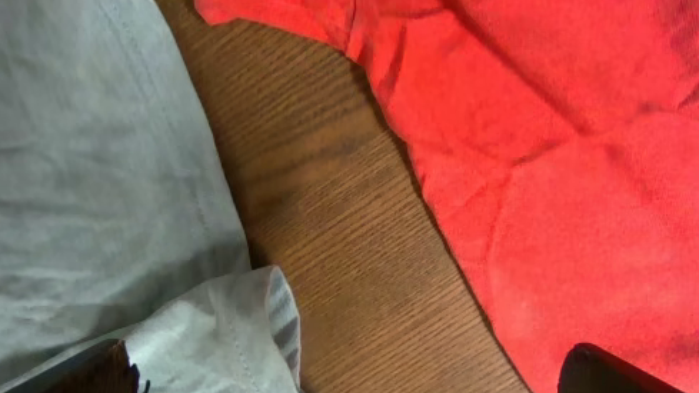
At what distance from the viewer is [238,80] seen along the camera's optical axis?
0.615ft

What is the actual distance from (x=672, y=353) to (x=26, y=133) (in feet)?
0.916

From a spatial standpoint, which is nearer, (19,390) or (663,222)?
(19,390)

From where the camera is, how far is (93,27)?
0.186m

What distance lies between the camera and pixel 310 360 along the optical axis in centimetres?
19.6

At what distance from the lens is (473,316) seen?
19.2cm

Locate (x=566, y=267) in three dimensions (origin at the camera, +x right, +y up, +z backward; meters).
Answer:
(0.087, -0.029, -0.186)

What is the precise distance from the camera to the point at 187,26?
186 millimetres

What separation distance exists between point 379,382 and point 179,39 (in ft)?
0.539

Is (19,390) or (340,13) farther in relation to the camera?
(340,13)

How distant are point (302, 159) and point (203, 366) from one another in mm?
97

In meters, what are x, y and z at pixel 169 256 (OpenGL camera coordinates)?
(-0.076, -0.025, -0.194)

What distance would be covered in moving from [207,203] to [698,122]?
0.193 metres

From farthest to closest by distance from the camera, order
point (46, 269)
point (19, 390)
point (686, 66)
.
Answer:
point (46, 269) > point (686, 66) > point (19, 390)

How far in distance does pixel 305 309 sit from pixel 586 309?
0.114 meters

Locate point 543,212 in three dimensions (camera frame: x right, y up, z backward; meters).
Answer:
(0.077, -0.006, -0.184)

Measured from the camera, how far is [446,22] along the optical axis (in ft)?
0.588

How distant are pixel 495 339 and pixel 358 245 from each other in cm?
6.9

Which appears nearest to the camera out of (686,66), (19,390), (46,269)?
(19,390)

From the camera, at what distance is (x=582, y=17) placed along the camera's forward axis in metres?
0.168

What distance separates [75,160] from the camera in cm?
19.2

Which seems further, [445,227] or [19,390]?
[445,227]

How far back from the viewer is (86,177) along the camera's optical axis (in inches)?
7.58
